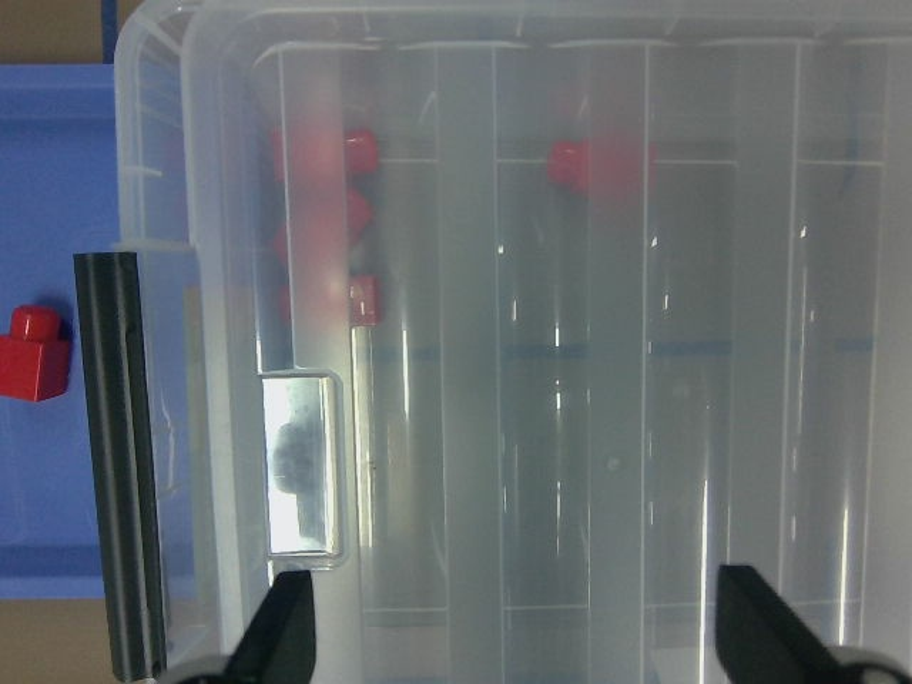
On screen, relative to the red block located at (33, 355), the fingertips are lower.
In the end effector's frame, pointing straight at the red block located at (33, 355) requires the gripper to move up.
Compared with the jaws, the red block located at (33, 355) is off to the left.
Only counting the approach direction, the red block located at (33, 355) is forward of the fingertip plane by 0.249 m.
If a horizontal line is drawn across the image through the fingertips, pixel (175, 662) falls below it.
